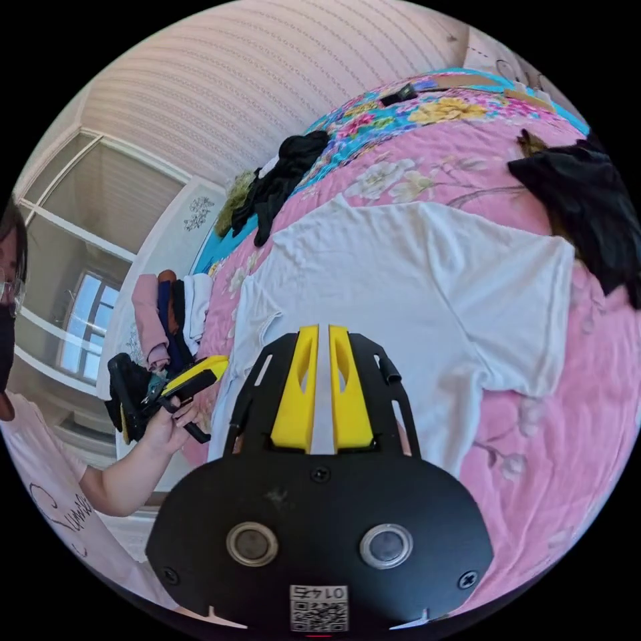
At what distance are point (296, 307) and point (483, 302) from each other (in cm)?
22.3

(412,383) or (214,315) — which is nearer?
(412,383)

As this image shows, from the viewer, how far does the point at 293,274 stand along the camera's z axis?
288 mm

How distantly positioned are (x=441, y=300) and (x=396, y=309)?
41mm

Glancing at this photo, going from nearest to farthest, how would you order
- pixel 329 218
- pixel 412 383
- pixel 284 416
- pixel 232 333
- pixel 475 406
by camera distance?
pixel 284 416 → pixel 475 406 → pixel 412 383 → pixel 329 218 → pixel 232 333

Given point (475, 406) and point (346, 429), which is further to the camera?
point (475, 406)

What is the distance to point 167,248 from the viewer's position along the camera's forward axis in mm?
904

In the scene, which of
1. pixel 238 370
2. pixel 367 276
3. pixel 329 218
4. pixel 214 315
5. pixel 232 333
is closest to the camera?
pixel 367 276

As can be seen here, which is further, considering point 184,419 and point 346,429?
point 184,419

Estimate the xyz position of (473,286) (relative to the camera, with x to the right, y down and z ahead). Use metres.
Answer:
(0.124, -0.034, 0.120)

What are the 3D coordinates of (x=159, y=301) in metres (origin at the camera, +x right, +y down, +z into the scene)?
(-0.497, -0.082, 0.442)

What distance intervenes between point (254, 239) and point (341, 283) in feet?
1.243

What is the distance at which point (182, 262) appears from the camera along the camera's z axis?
97.1 cm

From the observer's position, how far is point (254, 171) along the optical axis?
2.513 ft

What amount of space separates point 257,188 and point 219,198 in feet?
3.457

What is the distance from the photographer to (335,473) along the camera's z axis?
0.145ft

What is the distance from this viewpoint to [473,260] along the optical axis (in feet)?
0.404

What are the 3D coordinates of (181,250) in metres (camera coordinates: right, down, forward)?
(-0.925, -0.511, 0.968)

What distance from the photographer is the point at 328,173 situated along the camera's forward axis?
0.349 meters

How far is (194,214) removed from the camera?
103.2cm

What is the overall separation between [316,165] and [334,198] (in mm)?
274

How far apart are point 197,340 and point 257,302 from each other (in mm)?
333

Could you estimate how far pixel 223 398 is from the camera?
0.323 meters
